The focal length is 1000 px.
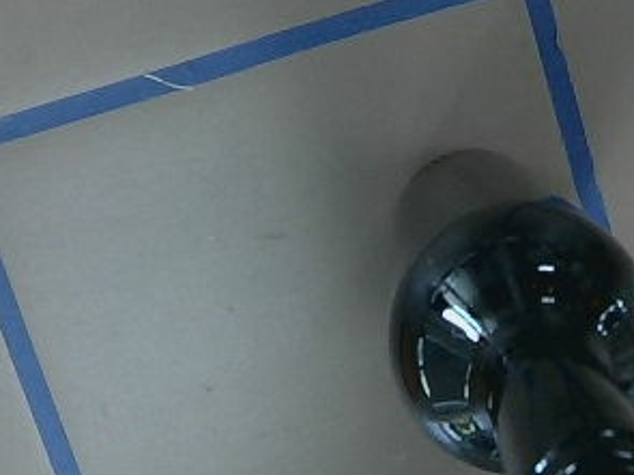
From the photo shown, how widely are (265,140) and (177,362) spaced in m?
0.099

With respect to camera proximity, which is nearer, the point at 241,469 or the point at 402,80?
the point at 402,80

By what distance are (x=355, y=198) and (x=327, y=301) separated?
45mm

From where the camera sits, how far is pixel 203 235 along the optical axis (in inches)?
16.37

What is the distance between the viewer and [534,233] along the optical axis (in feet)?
0.823

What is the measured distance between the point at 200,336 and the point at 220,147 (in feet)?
0.259

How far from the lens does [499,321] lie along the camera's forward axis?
237mm

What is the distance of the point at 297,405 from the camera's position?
1.403 ft

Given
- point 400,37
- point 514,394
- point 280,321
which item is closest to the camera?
point 514,394

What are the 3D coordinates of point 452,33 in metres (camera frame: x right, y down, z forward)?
(0.054, -0.082, 0.393)

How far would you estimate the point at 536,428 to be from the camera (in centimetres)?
18.5

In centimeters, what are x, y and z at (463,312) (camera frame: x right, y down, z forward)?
(3.6, 1.9, 24.5)

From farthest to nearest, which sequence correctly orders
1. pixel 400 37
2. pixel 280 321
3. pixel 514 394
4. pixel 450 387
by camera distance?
1. pixel 280 321
2. pixel 400 37
3. pixel 450 387
4. pixel 514 394

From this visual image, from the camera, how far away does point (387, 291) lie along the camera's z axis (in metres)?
0.416

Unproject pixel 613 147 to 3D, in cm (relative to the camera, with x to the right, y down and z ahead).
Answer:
(12.1, -3.7, 39.8)

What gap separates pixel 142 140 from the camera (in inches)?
16.13

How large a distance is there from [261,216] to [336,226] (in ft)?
0.101

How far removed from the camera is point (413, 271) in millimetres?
263

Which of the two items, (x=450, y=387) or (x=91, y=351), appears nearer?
(x=450, y=387)

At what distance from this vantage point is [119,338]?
0.427m

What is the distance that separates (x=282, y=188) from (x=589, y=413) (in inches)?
9.62

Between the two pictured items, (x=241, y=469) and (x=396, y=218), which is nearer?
(x=396, y=218)

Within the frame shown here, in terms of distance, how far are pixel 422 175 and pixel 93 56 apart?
13.8 cm
